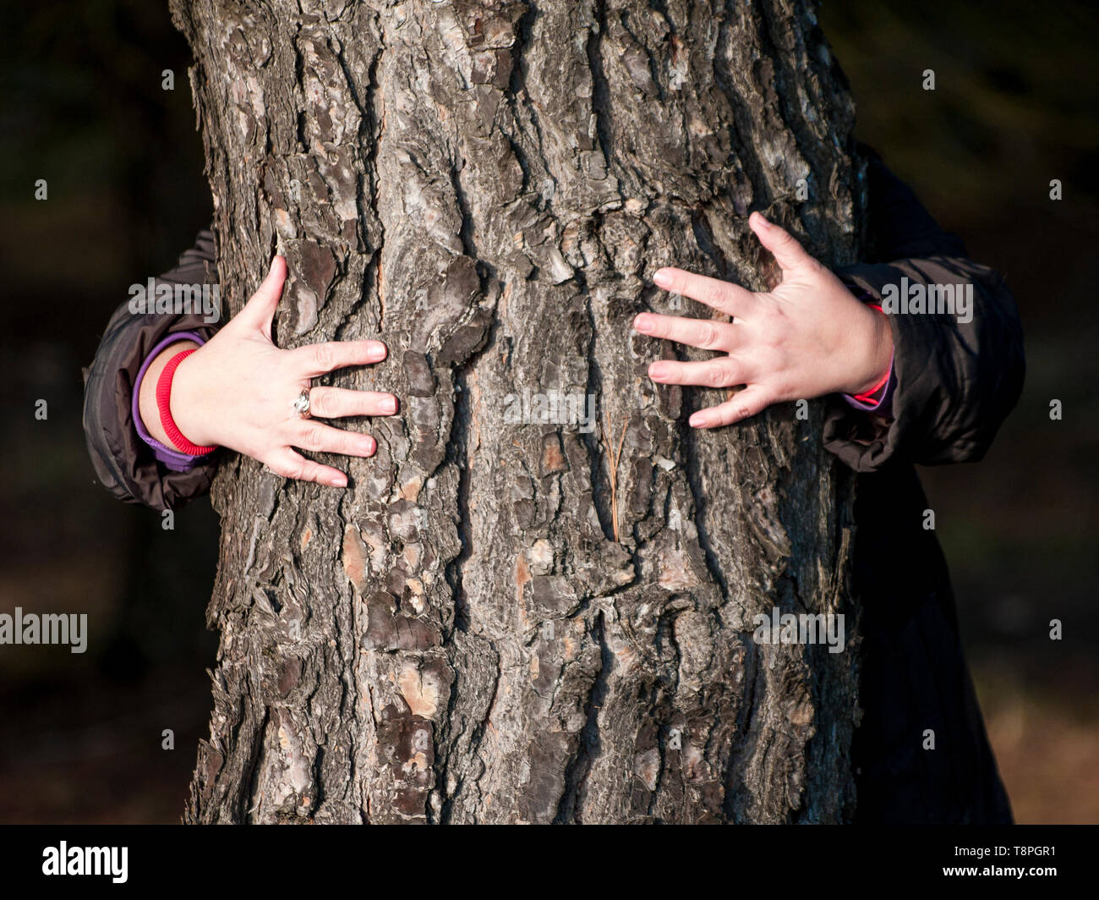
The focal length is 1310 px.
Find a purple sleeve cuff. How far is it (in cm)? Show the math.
Position in the image: (142, 431)
Endpoints: (163, 340), (167, 468)
Apparent span = √((167 - 163)² + (468 - 340)²) = 128 px
Physical span ≈ 9.5 cm
Depth = focal length · physical span / apparent span = 1310 · 9.5 / 128 = 97.2 cm
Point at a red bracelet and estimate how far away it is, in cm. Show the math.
Position in the image: (167, 408)
Endpoints: (168, 359), (185, 452)
Apparent span = √((185 - 168)² + (452 - 359)²) = 95 px
Physical span ≈ 6.8 cm
Depth = focal length · physical span / apparent span = 1310 · 6.8 / 95 = 93.8 cm
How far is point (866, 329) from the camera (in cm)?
86.8
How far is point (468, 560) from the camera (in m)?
0.869
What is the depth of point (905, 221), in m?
0.995
